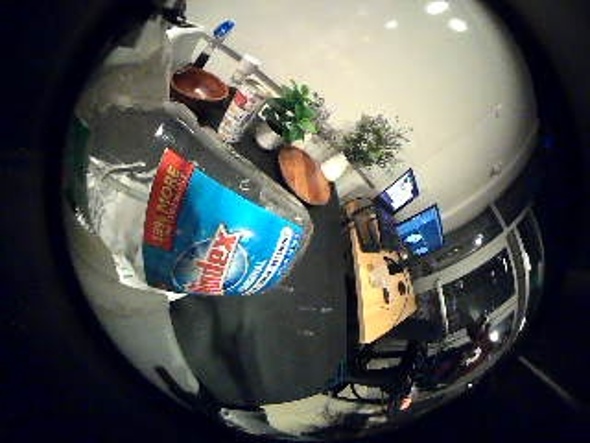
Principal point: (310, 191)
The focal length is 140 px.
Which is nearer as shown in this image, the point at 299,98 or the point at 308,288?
the point at 308,288

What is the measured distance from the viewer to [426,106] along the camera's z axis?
18.76 inches

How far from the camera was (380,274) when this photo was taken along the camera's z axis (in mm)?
521

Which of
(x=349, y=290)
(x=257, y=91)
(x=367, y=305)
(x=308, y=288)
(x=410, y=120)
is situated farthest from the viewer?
(x=349, y=290)

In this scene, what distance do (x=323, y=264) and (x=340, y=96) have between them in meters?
0.637

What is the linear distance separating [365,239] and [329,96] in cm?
74.2

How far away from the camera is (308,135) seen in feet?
1.818

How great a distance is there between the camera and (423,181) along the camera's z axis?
0.797 metres

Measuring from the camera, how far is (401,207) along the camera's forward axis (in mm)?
835

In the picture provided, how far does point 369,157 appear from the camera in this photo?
0.521 meters

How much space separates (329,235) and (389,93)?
646 millimetres

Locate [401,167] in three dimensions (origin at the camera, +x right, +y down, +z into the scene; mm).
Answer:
(513, -126, 728)

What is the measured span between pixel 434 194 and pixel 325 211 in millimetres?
972

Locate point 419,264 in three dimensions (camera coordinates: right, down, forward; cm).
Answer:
(196.6, 142.2, 195.0)

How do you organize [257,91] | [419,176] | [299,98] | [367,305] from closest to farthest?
[257,91], [299,98], [367,305], [419,176]

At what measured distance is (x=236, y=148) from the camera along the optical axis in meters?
0.377

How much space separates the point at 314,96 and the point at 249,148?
0.305m

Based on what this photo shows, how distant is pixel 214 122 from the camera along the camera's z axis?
0.346 meters

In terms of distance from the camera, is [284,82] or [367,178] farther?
[367,178]

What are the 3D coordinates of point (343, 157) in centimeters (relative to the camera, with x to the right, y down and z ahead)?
(13.0, -13.3, 58.5)

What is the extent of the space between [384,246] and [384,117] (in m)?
0.583

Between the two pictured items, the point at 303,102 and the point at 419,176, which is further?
the point at 419,176

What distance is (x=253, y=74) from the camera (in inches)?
17.66
